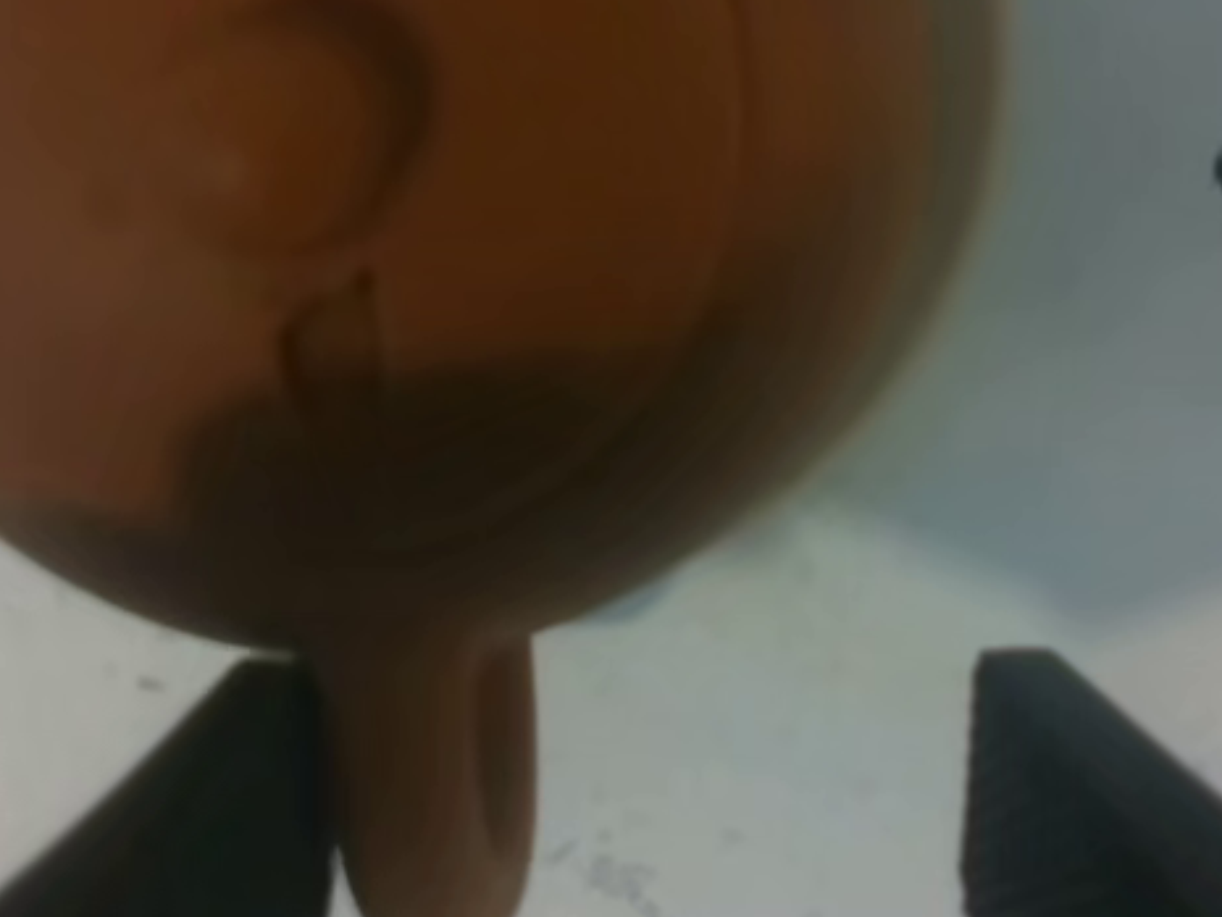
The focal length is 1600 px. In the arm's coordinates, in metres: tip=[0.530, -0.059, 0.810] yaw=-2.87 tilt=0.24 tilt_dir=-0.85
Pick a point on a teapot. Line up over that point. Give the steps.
Teapot: at (321, 158)
Where the gripper would land: (651, 505)
Gap right in the image ~ -0.017 m
Gap up in the image ~ 0.043 m
Image right, in the arm's axes = (cos(yaw), sin(yaw)) = (cos(-2.87), sin(-2.87)) = (-0.963, -0.268)
Image up, in the arm's axes = (-sin(yaw), cos(yaw)) = (0.268, -0.963)
Move = gap right * image right + gap up * image up = -0.017 * (-0.963, -0.268) + 0.043 * (0.268, -0.963) = (0.028, -0.037) m
Goal = tip + move = (0.530, -0.059) + (0.028, -0.037) = (0.558, -0.096) m
Length of the move = sqrt(0.028**2 + (-0.037)**2) = 0.046 m
Already lined up (within 0.02 m)? 0.046 >= 0.02, so no
